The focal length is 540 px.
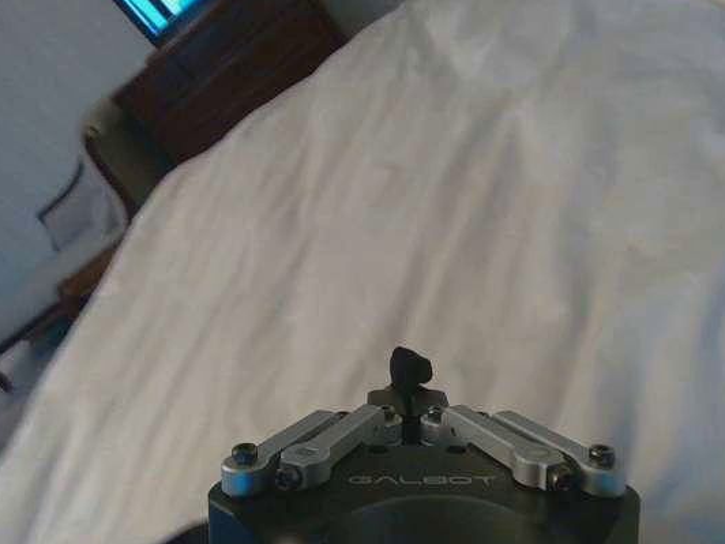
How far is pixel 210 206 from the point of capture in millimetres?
1015

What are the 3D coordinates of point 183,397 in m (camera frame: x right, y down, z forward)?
(-0.193, 0.135, 0.580)

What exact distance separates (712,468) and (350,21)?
10.648 ft

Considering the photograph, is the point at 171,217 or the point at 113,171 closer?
the point at 171,217

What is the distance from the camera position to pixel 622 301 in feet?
1.092

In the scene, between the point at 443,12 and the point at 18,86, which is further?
the point at 18,86

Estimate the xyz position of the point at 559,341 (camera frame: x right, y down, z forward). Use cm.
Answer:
(12.9, 4.6, 34.6)

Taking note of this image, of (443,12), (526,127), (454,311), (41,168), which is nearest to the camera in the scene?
(454,311)

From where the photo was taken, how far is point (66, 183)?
3488 millimetres

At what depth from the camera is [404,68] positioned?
35.64 inches

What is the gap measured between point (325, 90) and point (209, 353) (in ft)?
2.346

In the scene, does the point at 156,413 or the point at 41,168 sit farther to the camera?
the point at 41,168

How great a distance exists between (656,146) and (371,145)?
1.374 feet

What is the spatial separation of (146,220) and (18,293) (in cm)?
249.0

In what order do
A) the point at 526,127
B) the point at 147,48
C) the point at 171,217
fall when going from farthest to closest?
the point at 147,48 > the point at 171,217 > the point at 526,127

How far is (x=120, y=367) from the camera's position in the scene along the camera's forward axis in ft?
2.466

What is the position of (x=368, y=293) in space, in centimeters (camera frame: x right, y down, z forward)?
(0.6, 2.0, 49.4)

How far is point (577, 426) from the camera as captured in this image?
0.300 metres

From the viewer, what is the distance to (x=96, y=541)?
514 millimetres

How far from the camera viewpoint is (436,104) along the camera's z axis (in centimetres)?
71.1

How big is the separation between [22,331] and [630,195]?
362.6cm

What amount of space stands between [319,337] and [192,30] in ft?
8.477

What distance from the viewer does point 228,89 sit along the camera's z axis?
2.793 meters
